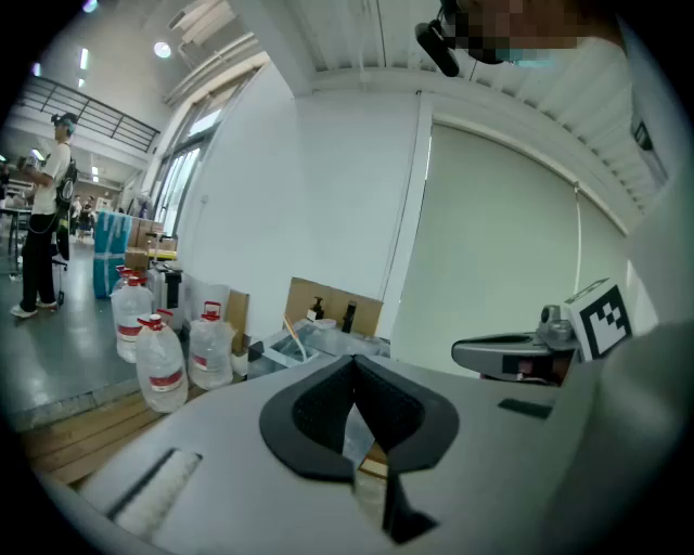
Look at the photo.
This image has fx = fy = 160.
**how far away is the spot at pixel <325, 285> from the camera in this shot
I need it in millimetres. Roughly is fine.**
1013 millimetres

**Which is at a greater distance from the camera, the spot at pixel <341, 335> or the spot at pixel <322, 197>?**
the spot at pixel <322, 197>

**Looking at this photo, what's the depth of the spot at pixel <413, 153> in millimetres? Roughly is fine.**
906 millimetres

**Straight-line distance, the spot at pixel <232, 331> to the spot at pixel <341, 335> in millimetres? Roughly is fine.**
723 millimetres

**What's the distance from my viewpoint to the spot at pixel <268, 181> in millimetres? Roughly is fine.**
1118 millimetres

